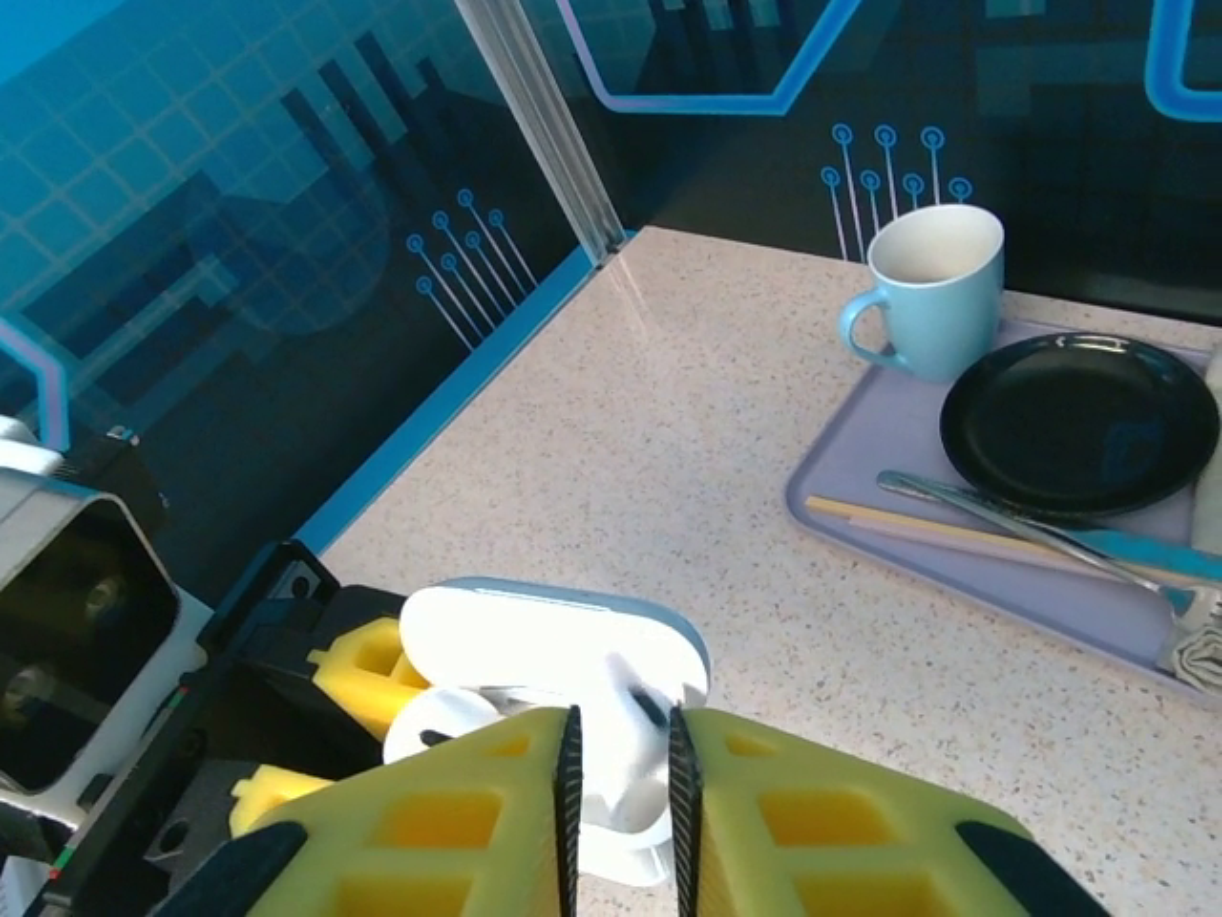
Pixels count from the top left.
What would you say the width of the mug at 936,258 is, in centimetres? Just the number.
9.0

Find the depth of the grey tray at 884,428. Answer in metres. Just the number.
0.537

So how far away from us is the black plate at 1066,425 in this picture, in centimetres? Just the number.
47.0

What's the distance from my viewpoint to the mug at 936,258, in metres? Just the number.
0.517

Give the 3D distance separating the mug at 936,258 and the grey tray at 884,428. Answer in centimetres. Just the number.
12.2

